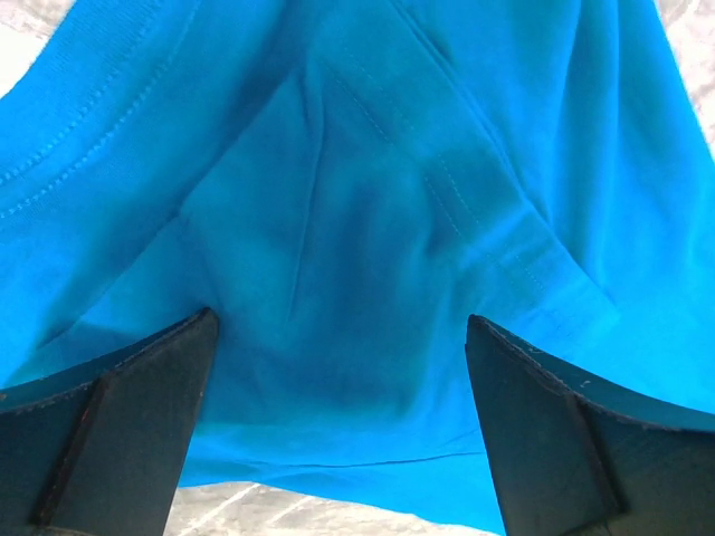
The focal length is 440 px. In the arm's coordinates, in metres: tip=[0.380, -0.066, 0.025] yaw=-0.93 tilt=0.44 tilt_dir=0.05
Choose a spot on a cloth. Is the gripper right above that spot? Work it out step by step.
Cloth: at (353, 175)
Spot straight below the gripper: (332, 307)
Gap right in the image ≈ 0.008 m
Gap up in the image ≈ 0.048 m
Image right, in the arm's axes = (cos(yaw), sin(yaw)) = (cos(-0.93), sin(-0.93)) = (0.598, -0.802)
Image up, in the arm's axes = (-sin(yaw), cos(yaw)) = (0.802, 0.598)
Move = gap right × image right + gap up × image up = 0.008 × (0.598, -0.802) + 0.048 × (0.802, 0.598) = (0.043, 0.022) m
Target = tip + move = (0.380, -0.066) + (0.043, 0.022) = (0.423, -0.044) m
Length of the move = √(0.043² + 0.022²) = 0.048 m
Lined up (within 0.02 m)? 0.048 ≥ 0.02, so no
